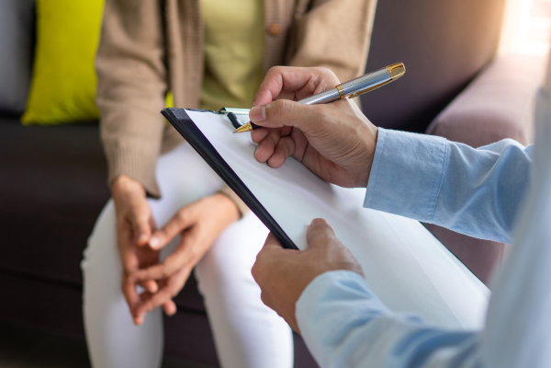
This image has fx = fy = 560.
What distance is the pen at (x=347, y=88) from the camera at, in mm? 438 millimetres from the camera.
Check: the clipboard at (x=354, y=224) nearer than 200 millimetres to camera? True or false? False
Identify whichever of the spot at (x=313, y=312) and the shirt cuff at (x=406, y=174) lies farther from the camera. Farther: the shirt cuff at (x=406, y=174)
